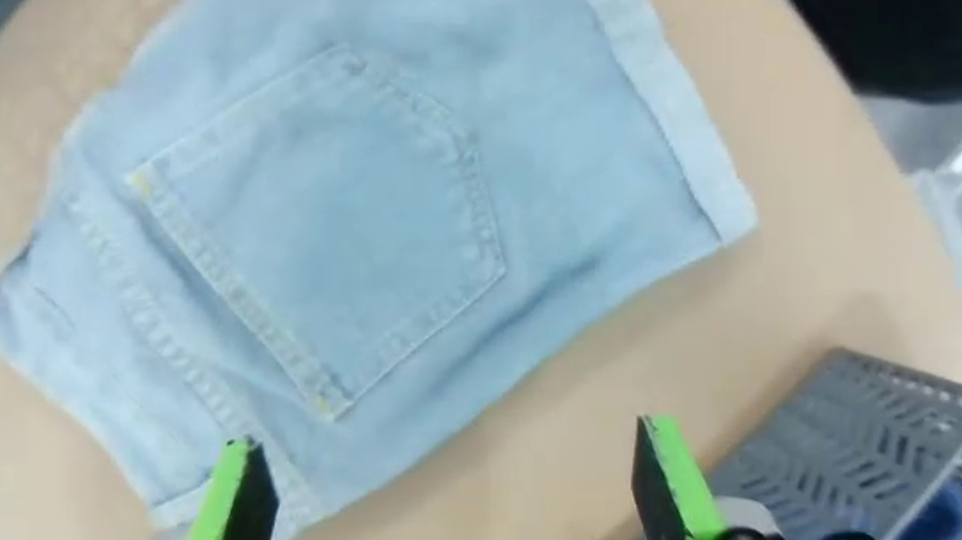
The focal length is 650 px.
What distance is the back pocket near (326, 202) from the camera at, in mm? Format: JSON
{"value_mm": 253}

Is the back pocket near (326, 202)'s width bigger than 70 mm? Format: JSON
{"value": true}

